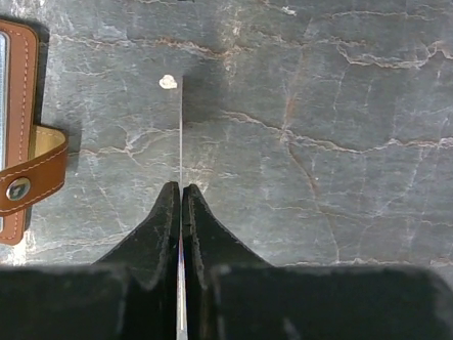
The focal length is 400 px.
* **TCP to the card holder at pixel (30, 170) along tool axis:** 0.7 cm
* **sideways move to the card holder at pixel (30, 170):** 5.6 cm left
